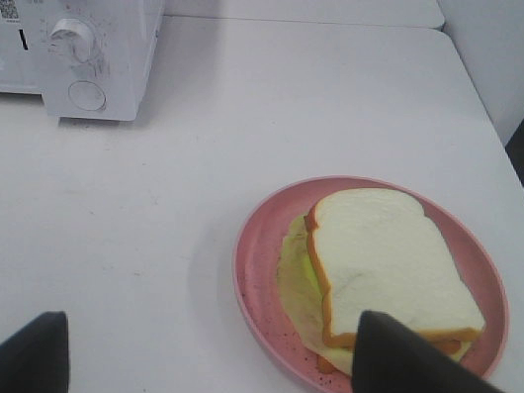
- Find: distance between gripper tips and the round pink plate at (258,262).
- I'd put it at 29.9 cm.
- Find: distance between gripper tips and the sandwich at (387,273).
- I'd put it at 26.8 cm.
